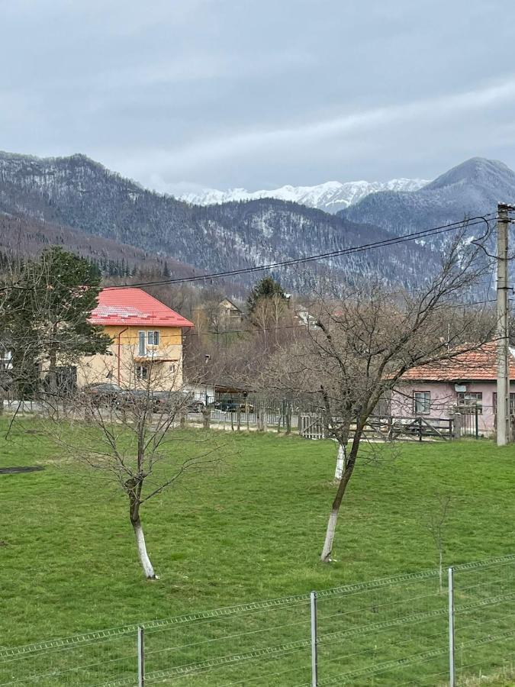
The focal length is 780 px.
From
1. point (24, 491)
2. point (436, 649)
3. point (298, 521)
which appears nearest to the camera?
point (436, 649)

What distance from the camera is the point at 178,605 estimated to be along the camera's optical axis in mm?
10422

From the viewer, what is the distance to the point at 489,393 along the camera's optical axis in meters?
34.0

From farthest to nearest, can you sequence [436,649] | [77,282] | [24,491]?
1. [77,282]
2. [24,491]
3. [436,649]

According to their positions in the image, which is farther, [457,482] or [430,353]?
[457,482]

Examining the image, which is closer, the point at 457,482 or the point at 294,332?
the point at 457,482

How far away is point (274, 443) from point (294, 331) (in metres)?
21.8

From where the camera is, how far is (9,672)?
27.1 ft

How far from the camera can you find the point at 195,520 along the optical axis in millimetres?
15508

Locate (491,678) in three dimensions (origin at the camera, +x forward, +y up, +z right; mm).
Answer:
(7848, -3367, 2357)

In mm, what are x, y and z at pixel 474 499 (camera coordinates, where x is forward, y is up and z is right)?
(17516, -3505, 4885)

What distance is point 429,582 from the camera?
11633 millimetres

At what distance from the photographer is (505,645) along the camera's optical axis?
30.0 ft

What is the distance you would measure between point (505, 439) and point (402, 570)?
15.2 meters

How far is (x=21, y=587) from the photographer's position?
11125mm

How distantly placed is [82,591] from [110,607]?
88 centimetres

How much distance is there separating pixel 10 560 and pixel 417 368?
24.5ft

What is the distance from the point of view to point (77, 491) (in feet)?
60.3

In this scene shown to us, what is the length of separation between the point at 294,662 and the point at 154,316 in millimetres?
41972

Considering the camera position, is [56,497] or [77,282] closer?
[56,497]

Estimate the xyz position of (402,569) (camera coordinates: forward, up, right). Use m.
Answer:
(12.12, -3.52, 2.25)

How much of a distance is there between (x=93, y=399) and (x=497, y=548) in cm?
741

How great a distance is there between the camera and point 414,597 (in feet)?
35.6
